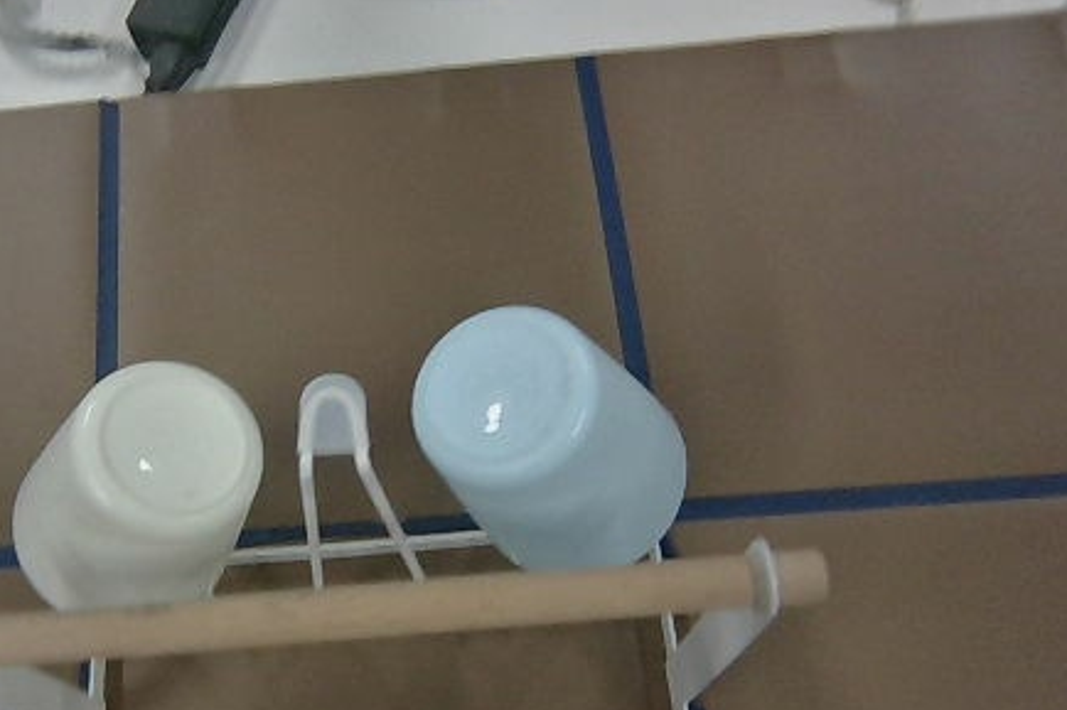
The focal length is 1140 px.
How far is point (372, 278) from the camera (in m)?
0.525
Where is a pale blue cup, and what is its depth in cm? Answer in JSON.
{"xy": [554, 445], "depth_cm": 34.2}
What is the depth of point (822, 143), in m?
0.530
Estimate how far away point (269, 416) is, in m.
0.505
